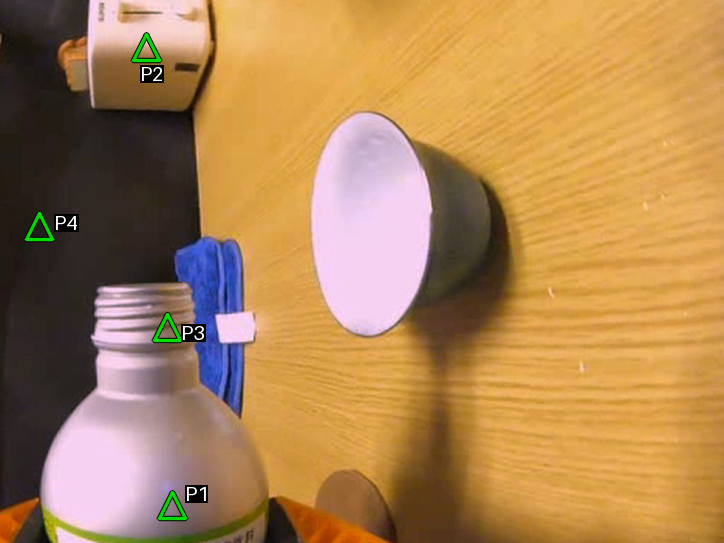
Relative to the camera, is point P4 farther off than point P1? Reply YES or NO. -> YES.
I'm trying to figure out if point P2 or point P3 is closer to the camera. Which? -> Looks like point P3.
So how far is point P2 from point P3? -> Around 50.6 centimetres.
